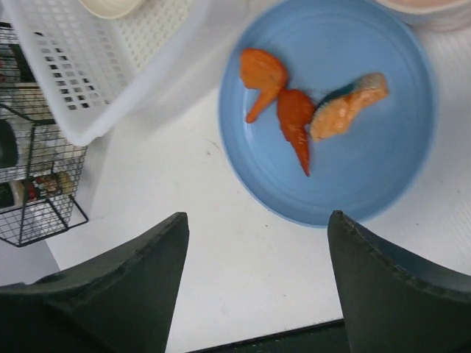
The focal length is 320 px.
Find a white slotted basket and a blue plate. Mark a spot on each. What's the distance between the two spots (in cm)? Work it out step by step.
White slotted basket: at (105, 62), depth ≈ 40.4 cm
Blue plate: at (337, 40), depth ≈ 26.5 cm
Offset across the image ≈ 26.5 cm
Depth offset = 40.4 - 26.5 = 13.9 cm
Straight-line distance = √(offset across the image² + depth offset²) = √(26.5² + 13.9²) = 29.9 cm
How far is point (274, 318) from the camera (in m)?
0.390
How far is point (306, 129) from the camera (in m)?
0.295
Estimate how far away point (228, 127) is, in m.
0.330
